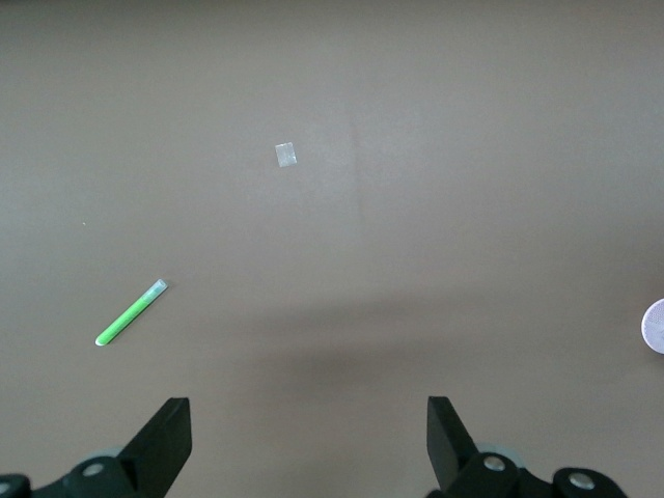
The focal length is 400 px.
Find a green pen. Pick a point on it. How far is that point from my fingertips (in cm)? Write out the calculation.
Where the fingertips would meet: at (309, 405), depth ≈ 16.4 cm
Green pen: at (153, 293), depth ≈ 56.6 cm
Forward = object depth - fingertip depth = 56.6 - 16.4 = 40.2 cm
Right of the fingertips ≈ -24.7 cm
Down from the fingertips ≈ -0.6 cm
Total distance = √(forward² + right² + down²) = √(40.2² + (-24.7)² + (-0.6)²) = 47.2 cm
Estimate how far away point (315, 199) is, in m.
0.553
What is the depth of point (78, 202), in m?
0.563
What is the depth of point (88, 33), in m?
0.541
